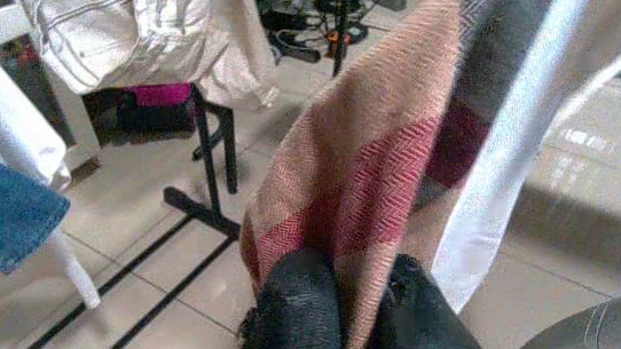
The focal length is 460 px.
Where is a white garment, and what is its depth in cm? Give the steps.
Position in the image: (107, 40)
Endpoints: (33, 34), (264, 34)
Size in the image = 264 - 33 = 231 px
True size: about 35.6 cm
Distance = focal length * true size / size in the image = 460 * 35.6 / 231 = 70.9 cm
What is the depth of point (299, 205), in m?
0.090
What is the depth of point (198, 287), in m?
1.054
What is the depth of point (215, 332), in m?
0.977
